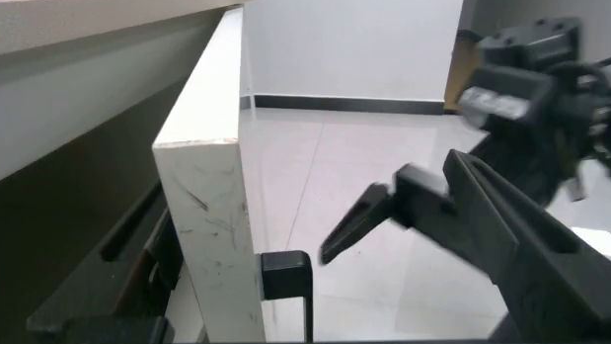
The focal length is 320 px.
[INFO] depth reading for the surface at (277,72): 1.49 m
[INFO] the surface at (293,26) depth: 1.40 m
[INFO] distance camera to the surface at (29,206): 0.57 m
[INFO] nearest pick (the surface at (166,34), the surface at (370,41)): The surface at (166,34)
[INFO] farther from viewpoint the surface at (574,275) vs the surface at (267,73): The surface at (267,73)
